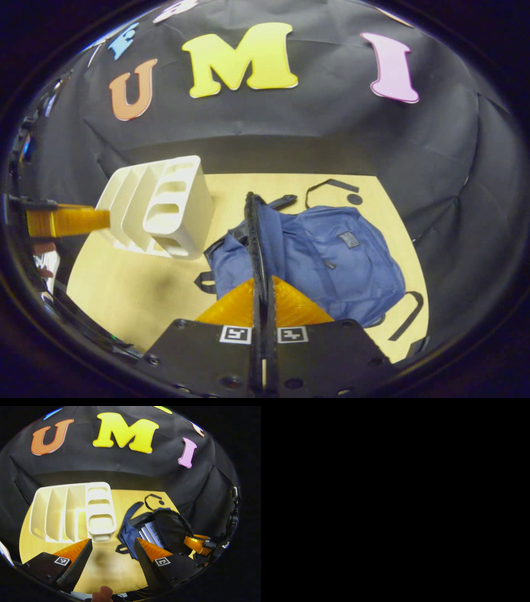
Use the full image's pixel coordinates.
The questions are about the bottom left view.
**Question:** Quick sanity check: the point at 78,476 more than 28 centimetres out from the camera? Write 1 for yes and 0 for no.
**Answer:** 1

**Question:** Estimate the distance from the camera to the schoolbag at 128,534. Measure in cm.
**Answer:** 35.9 centimetres or so.

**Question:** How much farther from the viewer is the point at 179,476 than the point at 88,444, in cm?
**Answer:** Just about 27.1 centimetres.

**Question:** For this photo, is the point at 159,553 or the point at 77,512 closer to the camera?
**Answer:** The point at 159,553, by the look of it.

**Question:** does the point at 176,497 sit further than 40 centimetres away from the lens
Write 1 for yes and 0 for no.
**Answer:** 1

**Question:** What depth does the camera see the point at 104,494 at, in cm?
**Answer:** 30.4 centimetres from the camera.

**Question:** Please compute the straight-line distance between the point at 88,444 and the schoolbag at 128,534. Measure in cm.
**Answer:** I get 55.6 centimetres.

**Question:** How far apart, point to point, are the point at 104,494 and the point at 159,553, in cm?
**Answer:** roughly 27.7 centimetres

